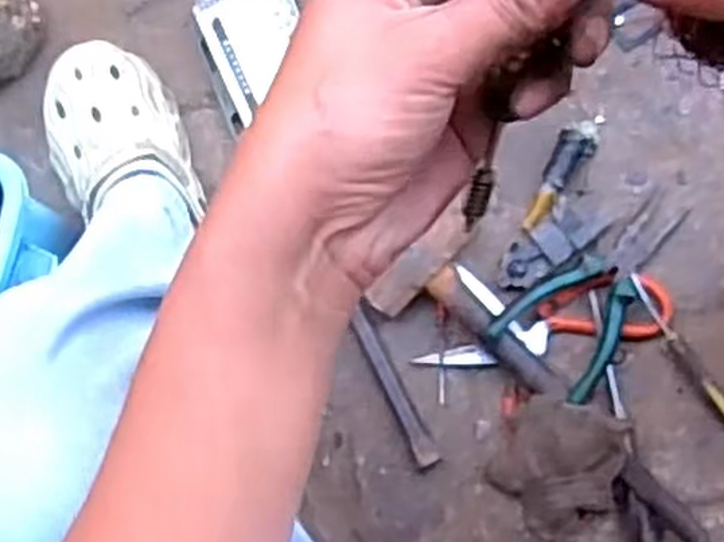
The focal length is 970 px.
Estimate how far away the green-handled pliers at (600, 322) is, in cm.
75.2
